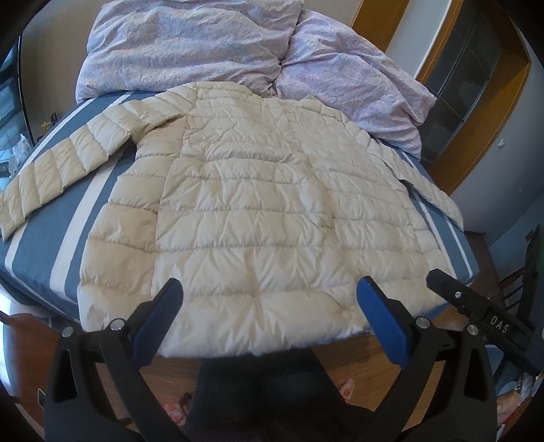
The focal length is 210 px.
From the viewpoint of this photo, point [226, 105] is 0.381 m away.
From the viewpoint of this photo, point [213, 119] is 0.342 m away.
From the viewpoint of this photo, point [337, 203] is 0.281 m away.
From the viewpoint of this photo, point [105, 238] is 0.164 m away.
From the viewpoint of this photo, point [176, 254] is 0.187 m away.
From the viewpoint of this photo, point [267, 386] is 0.324 m away.
